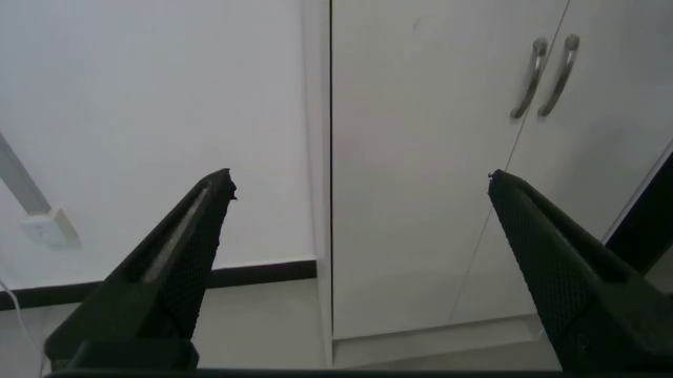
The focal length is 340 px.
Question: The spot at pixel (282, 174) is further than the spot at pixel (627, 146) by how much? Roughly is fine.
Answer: Around 220 mm

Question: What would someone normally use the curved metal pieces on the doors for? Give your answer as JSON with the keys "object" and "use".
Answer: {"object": "door handles", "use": "pulling the doors open and pushing them closed"}

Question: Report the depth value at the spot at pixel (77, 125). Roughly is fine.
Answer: Around 533 mm

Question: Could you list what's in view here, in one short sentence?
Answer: There is a tall cabinet with two metal handles, a plain wall with a dark baseboard and a wall socket, a pale floor, a thin cable, and two black gripper fingers.

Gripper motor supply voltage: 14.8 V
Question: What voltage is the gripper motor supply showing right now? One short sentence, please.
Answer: The gripper motor supply is reading 14.8 V.

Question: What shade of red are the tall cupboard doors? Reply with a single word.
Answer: White

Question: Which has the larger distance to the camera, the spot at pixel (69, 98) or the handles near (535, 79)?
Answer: The spot at pixel (69, 98)

